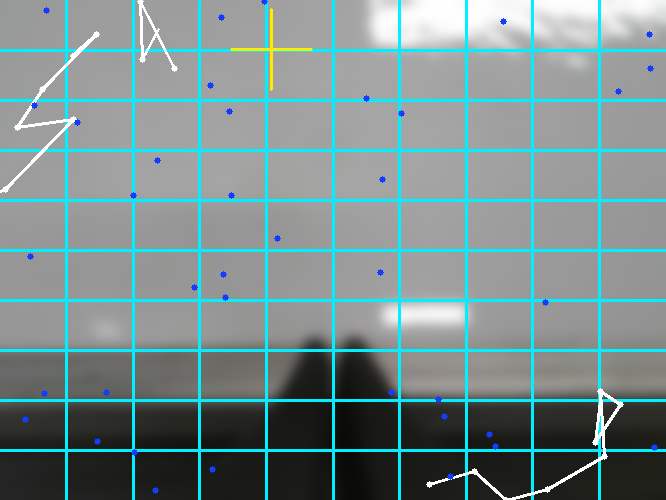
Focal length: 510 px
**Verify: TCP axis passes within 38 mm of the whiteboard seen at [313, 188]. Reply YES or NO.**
YES.

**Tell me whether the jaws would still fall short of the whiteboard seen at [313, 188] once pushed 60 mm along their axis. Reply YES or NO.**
YES.

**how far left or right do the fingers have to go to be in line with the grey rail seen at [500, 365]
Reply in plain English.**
Roughly 59 mm right for the grey rail seen at [500, 365].

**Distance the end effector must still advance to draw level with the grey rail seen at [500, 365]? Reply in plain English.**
53 mm ahead.

